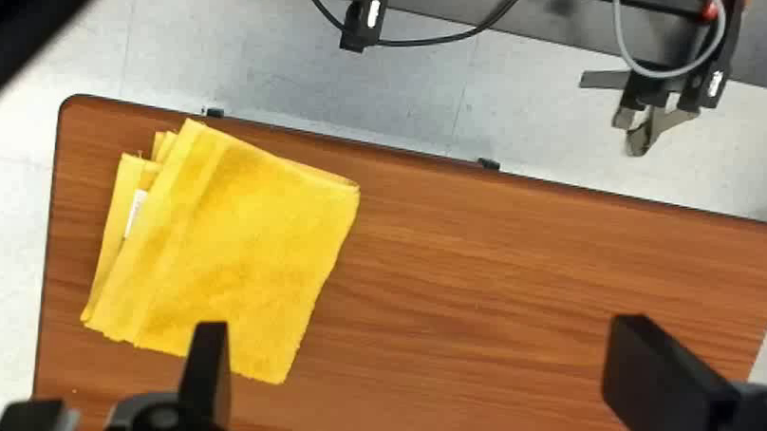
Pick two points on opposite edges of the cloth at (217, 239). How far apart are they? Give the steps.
Actual span ≈ 17.3 cm
Edges: (174, 355), (254, 145)
Span in pixels = √((254 - 174)² + (355 - 145)²) = 225 px
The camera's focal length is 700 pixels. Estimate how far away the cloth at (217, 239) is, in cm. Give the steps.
Depth = focal length × actual span / span in pixels = 700 × 17.3 / 225 = 53.8 cm
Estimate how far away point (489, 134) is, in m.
1.20
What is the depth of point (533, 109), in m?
1.19
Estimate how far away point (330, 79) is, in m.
1.17
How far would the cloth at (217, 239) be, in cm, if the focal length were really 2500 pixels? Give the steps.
Depth = focal length × actual span / span in pixels = 2500 × 17.3 / 225 = 192.2 cm
